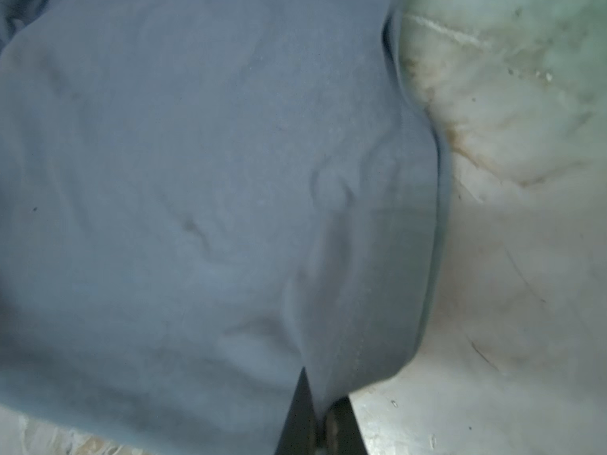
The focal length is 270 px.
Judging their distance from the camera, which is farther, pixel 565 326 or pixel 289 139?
pixel 289 139

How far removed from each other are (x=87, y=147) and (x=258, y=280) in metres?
0.230

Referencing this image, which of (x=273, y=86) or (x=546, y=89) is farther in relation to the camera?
(x=273, y=86)

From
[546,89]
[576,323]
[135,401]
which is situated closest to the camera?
[576,323]

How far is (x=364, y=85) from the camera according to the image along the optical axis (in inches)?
7.09

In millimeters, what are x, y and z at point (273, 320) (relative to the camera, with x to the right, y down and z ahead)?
(-18, 55, 169)

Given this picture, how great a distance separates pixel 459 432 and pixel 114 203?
294 mm

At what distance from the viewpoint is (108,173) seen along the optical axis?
0.255 meters

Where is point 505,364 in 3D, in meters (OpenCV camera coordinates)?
(0.102, 0.065, 0.129)

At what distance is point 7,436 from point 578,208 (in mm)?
479

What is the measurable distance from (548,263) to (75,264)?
34.9 centimetres

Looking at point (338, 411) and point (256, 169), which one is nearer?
point (338, 411)

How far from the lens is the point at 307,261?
16.9 cm

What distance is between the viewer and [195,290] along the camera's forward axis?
7.73 inches

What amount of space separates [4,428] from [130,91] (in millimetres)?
321

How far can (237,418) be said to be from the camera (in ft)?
0.550

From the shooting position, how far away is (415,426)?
0.139 metres

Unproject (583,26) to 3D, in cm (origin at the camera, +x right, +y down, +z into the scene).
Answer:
(16.0, -10.7, 14.2)

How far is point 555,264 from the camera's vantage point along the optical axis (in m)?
0.128

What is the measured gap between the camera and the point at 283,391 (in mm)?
162

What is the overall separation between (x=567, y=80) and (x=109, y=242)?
33.9 cm

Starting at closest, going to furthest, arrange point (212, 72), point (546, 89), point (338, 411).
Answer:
point (338, 411)
point (546, 89)
point (212, 72)

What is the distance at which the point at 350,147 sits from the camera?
6.84 inches
